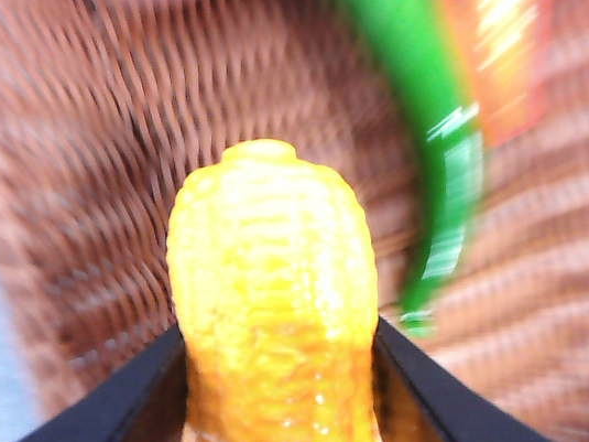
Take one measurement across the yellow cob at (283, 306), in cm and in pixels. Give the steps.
Physical size ≈ 4.2 cm
Opposite edges: (174, 306), (377, 306)
Size in the image = 377 - 174 = 203 px
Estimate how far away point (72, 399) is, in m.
0.189
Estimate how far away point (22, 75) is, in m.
0.169
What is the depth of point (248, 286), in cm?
9.2
